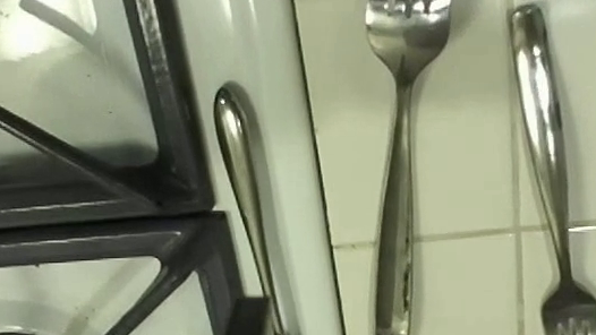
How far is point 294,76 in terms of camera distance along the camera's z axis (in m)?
0.331

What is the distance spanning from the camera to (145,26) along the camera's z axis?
0.324 metres

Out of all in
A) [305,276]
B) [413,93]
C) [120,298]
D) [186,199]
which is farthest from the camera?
[120,298]

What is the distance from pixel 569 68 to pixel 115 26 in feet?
0.589

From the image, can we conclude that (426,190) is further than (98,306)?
No

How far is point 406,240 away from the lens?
0.352 meters

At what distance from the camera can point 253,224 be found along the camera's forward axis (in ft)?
1.184

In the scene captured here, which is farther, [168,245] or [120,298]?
[120,298]

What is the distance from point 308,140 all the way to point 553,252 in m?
0.117

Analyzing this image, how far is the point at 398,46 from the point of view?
12.45 inches

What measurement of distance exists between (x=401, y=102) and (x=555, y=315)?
125 millimetres

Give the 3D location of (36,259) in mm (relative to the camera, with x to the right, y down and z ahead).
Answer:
(-115, 41, 374)

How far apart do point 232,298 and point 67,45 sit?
5.13 inches

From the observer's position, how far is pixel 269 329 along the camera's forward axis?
0.474 ft

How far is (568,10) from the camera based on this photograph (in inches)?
12.09

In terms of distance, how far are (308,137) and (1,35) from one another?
5.19 inches

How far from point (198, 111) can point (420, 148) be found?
0.092 metres

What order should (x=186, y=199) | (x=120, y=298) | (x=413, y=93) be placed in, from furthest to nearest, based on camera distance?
(x=120, y=298)
(x=186, y=199)
(x=413, y=93)

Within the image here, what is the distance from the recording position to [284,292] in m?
0.380

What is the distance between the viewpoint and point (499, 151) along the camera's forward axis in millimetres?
335

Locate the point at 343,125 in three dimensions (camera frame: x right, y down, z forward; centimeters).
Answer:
(1.9, -1.7, 33.6)

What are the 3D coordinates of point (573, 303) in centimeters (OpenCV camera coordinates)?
(12.2, 6.0, 35.8)

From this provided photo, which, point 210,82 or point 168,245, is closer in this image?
point 210,82
